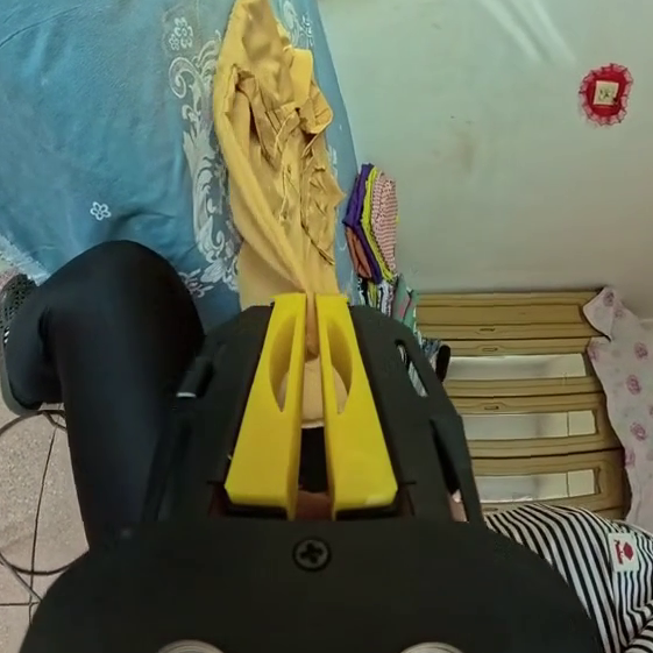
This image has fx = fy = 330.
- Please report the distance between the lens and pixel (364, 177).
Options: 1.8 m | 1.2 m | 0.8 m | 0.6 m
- 1.2 m
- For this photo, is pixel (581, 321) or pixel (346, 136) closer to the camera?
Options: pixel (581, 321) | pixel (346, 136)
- pixel (346, 136)
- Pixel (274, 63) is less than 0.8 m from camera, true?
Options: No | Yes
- Yes
